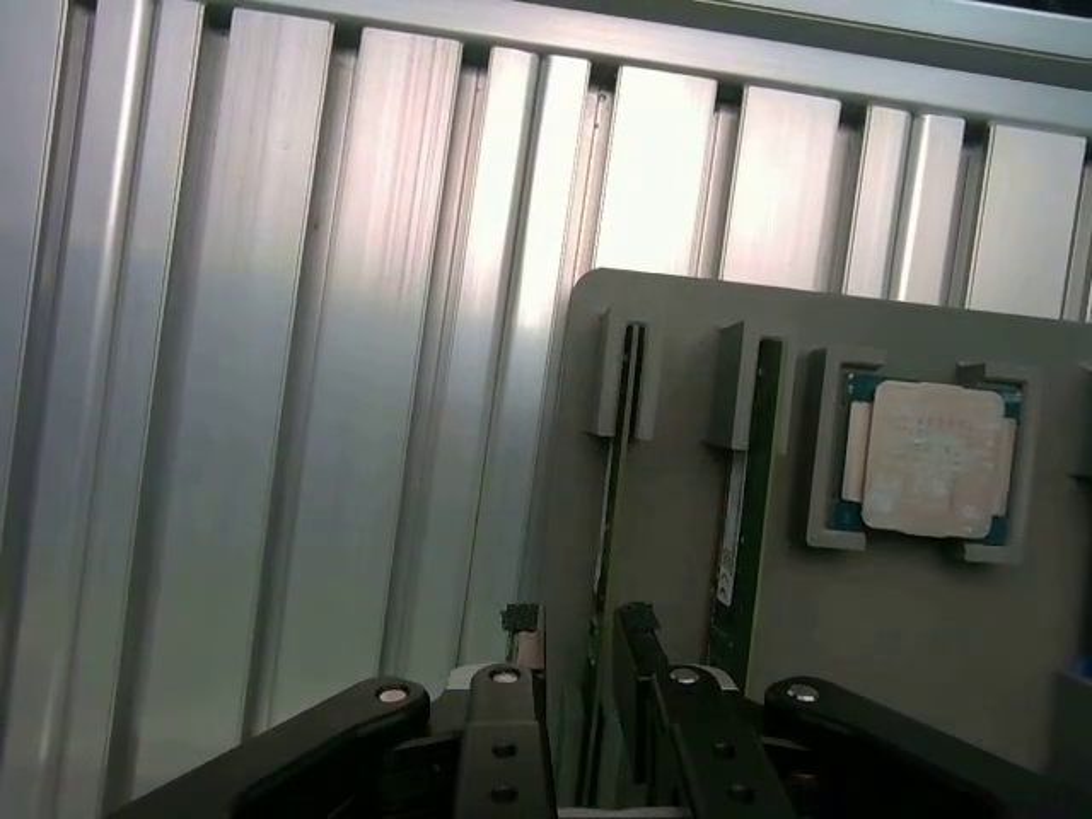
> The square silver processor less wide than 9.3 cm?
a) No
b) Yes
b
> Give me the depth of the square silver processor.
a) 10.8 cm
b) 33.1 cm
c) 18.9 cm
d) 57.9 cm
c
